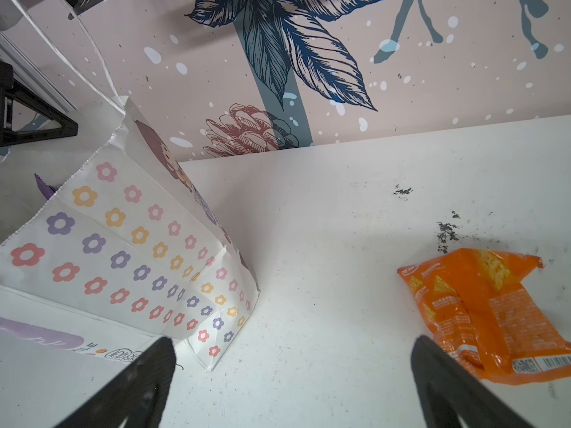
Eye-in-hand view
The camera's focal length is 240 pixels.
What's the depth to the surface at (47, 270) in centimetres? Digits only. 16.0
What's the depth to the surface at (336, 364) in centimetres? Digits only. 27.4
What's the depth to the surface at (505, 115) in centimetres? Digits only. 39.9
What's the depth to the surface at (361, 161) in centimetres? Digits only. 45.4
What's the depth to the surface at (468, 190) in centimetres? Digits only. 34.2
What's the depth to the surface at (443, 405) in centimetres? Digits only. 7.8
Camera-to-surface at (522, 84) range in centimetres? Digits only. 36.2
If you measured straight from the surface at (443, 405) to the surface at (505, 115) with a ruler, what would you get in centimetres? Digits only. 51.1
